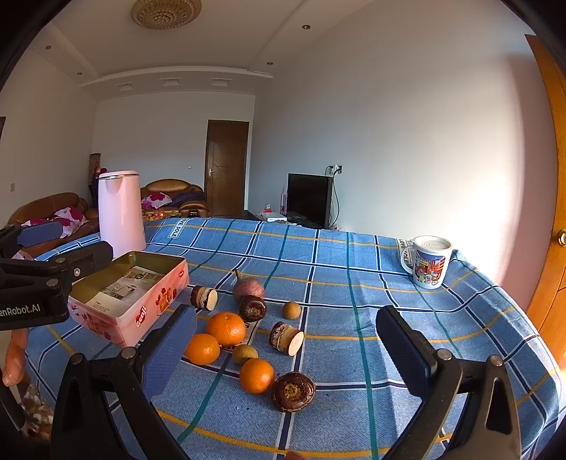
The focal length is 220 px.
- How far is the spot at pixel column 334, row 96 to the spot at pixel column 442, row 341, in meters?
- 2.13 m
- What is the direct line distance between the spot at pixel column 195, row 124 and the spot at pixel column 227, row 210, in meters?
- 1.99 m
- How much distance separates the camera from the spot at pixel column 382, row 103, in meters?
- 1.21 m
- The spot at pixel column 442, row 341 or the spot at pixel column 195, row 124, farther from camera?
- the spot at pixel column 195, row 124
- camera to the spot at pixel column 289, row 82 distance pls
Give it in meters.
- 2.47 m
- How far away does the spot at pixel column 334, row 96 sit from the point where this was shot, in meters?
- 1.69 m
